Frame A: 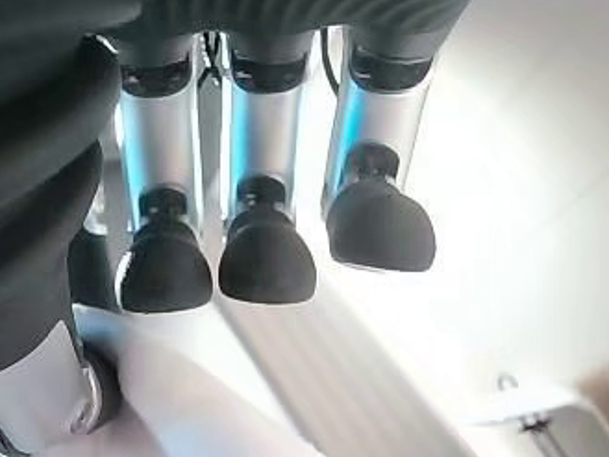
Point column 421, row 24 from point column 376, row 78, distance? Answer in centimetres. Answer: 3.4 cm
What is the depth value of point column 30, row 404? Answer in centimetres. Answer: 9.3 cm
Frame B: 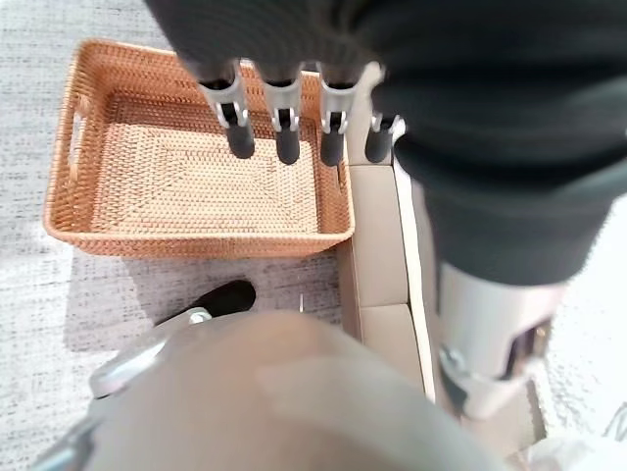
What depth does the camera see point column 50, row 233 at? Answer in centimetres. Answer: 36.6 cm
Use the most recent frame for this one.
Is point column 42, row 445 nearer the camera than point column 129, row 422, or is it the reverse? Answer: point column 129, row 422
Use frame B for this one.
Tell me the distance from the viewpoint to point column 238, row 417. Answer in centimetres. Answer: 15.1 cm
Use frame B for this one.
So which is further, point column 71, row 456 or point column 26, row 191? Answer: point column 26, row 191
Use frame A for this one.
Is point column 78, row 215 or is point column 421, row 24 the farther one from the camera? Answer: point column 421, row 24
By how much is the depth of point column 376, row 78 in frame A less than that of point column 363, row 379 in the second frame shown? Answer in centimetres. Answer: 2.7 cm
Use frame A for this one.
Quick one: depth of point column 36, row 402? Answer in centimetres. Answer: 9.4 cm
